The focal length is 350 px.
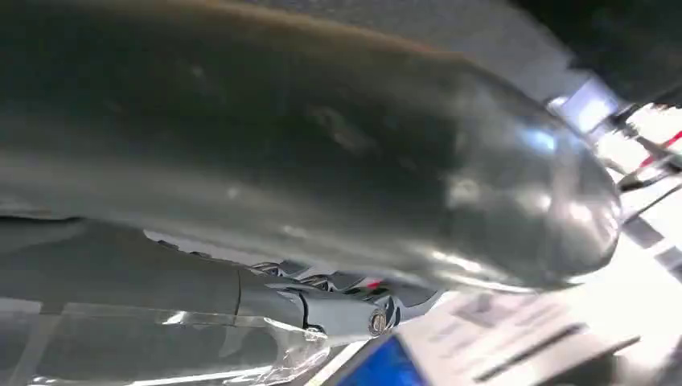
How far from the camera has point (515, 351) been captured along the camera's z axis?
4.561m

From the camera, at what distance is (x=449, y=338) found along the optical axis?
16.641 feet

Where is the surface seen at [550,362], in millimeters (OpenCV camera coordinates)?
(2535, 2039, 4204)

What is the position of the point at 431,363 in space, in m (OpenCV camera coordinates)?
(1.338, 2.544, 5.221)

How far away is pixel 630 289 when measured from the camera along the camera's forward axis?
3.977 meters

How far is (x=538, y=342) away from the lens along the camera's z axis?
4.404 m

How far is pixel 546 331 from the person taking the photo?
14.300 feet

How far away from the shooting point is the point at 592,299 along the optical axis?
13.680 feet

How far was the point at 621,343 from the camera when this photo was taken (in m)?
3.773

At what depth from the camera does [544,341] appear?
4.346 metres

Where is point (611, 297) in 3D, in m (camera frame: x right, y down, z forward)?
(3.167, 1.199, 4.055)

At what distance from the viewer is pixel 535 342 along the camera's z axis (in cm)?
441.9
